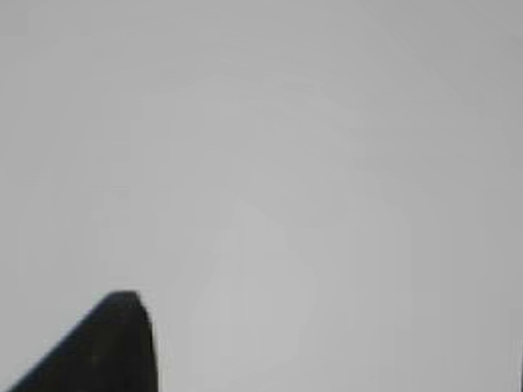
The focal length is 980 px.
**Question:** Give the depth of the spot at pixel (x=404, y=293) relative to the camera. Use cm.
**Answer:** 36.9 cm.

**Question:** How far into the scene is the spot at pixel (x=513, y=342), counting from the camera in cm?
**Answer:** 35.4 cm.

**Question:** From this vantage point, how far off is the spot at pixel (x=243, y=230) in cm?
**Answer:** 39.0 cm.

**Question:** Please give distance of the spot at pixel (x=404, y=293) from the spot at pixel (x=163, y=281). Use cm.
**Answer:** 9.4 cm.

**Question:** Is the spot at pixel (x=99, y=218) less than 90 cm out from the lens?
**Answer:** Yes.

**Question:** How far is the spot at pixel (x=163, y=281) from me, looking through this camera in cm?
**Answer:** 38.9 cm.

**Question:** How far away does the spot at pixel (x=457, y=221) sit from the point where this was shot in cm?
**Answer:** 37.5 cm.

